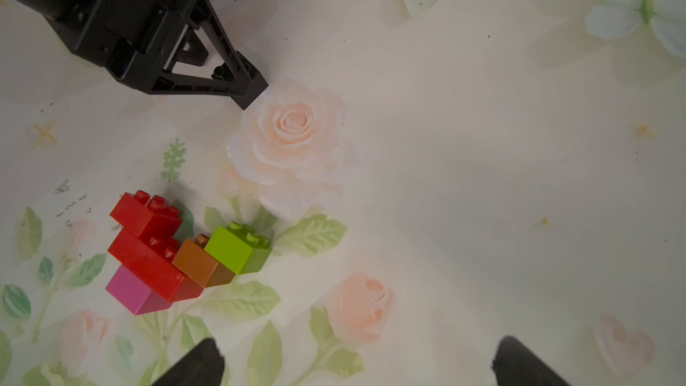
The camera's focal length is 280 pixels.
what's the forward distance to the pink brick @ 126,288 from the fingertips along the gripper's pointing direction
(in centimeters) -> Around 8.7 cm.
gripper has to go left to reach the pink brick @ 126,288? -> Yep.
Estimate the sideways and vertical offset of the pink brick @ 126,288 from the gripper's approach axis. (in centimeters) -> Left: 16.7 cm and down: 6.4 cm.
